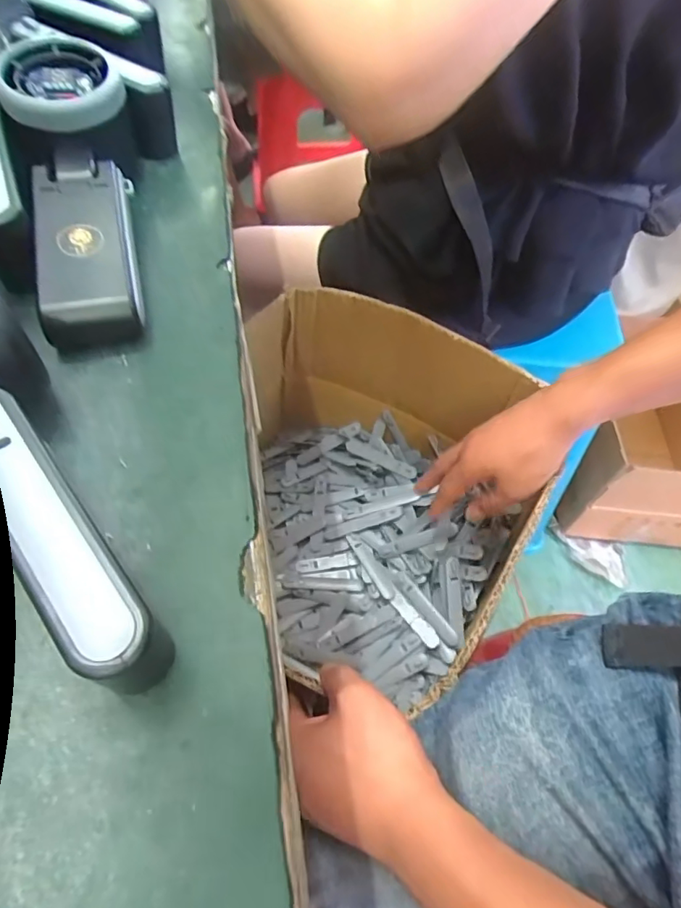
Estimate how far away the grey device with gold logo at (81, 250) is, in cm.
25.1
